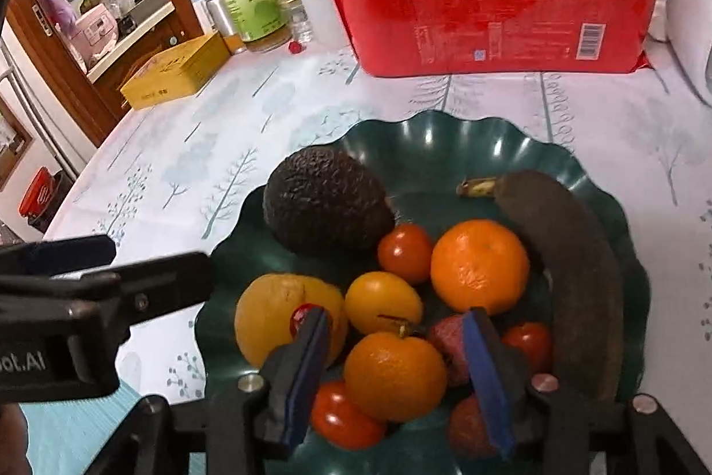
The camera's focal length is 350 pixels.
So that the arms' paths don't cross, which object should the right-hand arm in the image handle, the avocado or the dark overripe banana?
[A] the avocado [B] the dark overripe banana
B
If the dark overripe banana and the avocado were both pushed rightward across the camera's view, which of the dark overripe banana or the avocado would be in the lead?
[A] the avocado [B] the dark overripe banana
B
